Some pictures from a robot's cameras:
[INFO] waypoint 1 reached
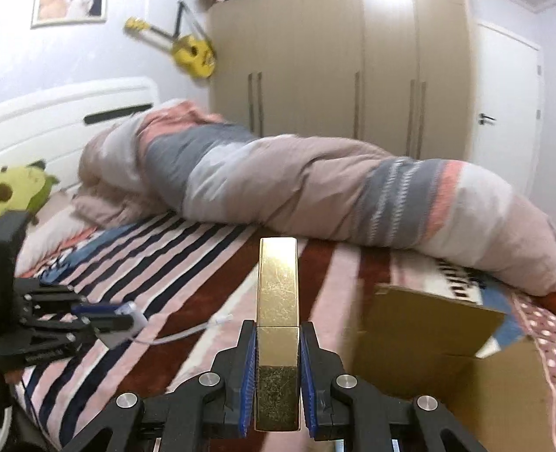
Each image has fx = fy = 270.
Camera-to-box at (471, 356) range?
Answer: roughly 19.2 centimetres
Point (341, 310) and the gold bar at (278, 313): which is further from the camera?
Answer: point (341, 310)
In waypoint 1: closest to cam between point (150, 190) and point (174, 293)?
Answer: point (174, 293)
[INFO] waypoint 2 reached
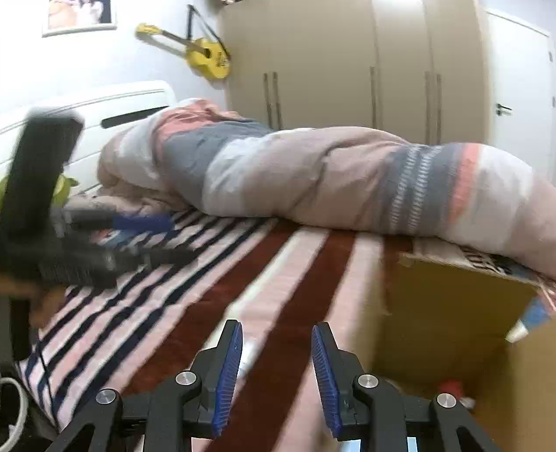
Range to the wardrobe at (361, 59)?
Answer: roughly 165.0 centimetres
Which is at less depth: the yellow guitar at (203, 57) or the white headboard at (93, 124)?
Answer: the white headboard
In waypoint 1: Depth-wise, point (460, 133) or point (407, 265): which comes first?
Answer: point (407, 265)
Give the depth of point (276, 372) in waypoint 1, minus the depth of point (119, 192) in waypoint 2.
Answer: -78.4 centimetres
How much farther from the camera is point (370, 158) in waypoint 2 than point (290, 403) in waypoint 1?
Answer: 44.6 centimetres
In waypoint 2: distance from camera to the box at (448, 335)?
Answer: roughly 19.3 centimetres
